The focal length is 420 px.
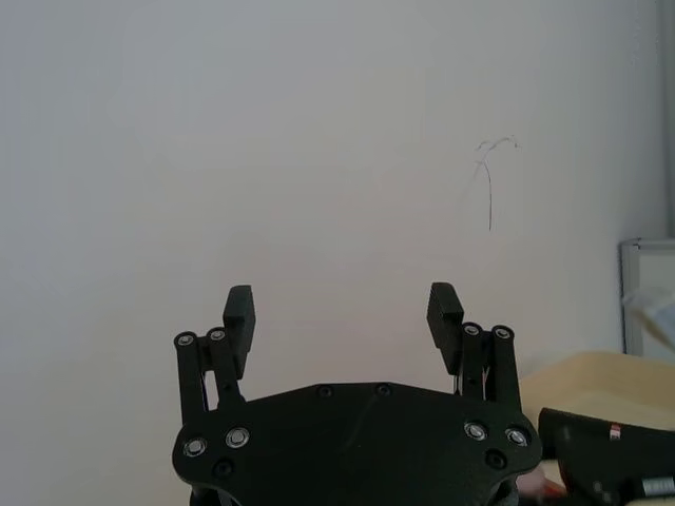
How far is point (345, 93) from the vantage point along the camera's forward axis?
51.5 centimetres

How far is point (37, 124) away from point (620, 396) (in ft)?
2.793

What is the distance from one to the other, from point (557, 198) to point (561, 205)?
1.8 centimetres

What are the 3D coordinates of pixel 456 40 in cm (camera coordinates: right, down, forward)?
(17.7, -32.6, 61.8)

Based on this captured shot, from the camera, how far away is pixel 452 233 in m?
0.628

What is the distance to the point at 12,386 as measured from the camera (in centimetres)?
35.1

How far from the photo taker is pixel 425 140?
59.1 cm

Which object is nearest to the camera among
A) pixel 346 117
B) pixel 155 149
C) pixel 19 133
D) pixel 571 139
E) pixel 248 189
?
pixel 19 133

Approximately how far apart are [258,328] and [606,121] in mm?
849

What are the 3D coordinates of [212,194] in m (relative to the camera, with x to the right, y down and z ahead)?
(-0.130, -0.066, 0.432)

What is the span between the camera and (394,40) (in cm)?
55.5

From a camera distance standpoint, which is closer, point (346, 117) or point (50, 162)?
point (50, 162)

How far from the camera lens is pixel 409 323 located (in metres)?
0.581

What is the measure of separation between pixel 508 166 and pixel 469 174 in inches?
3.91

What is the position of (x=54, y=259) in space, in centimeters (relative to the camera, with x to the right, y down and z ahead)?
(-24.9, 0.2, 36.1)

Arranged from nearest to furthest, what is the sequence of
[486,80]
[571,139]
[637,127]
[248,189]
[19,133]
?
[19,133] → [248,189] → [486,80] → [571,139] → [637,127]

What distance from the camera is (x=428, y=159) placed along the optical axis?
1.957ft

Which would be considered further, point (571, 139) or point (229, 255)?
point (571, 139)

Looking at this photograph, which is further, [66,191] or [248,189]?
[248,189]

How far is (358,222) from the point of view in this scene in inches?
20.98

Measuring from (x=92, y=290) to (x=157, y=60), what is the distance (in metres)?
0.226

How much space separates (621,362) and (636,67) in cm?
68.3

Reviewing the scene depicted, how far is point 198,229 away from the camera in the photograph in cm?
42.6
